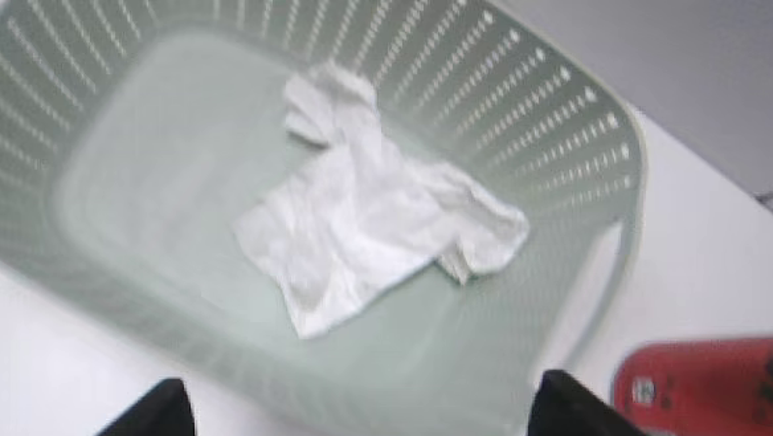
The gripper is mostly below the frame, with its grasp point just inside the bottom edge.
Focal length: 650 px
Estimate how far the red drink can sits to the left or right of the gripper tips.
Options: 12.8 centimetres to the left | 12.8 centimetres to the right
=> 12.8 centimetres to the right
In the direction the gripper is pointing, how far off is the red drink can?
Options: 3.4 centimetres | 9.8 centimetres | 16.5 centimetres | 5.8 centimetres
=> 9.8 centimetres
